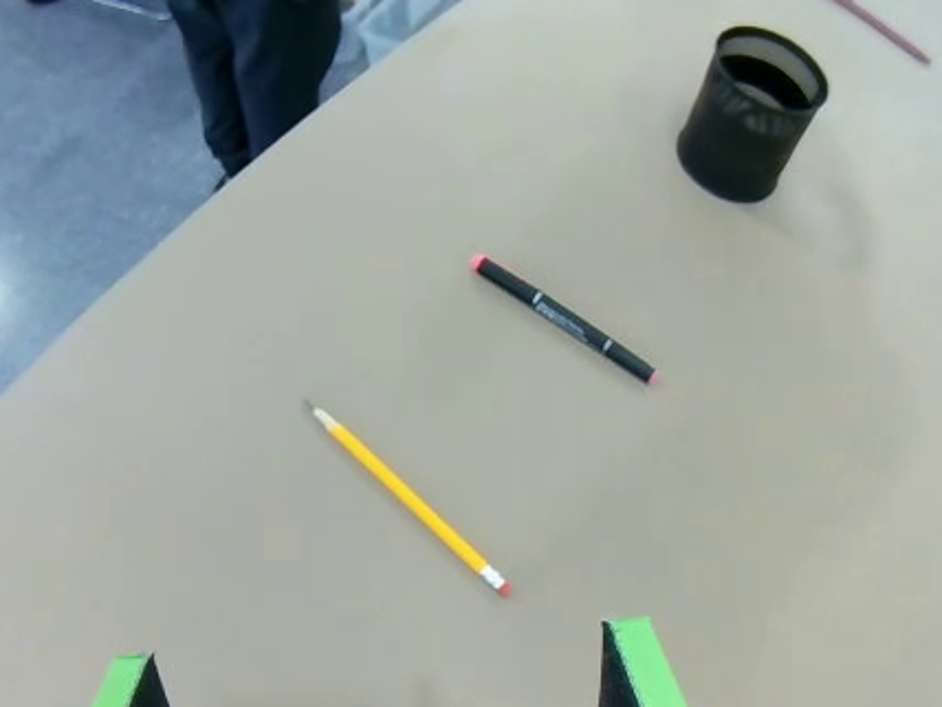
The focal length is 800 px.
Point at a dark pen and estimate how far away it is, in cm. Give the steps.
Pixel: (564, 318)
Endpoints: (476, 260), (652, 378)
Span in the image = √((652 - 476)² + (378 - 260)²) = 212 px
True span ≈ 13.2 cm
Depth = focal length · true span / span in the image = 800 · 13.2 / 212 = 49.8 cm
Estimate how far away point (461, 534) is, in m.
0.442
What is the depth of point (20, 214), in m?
1.688
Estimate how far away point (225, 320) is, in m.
0.494
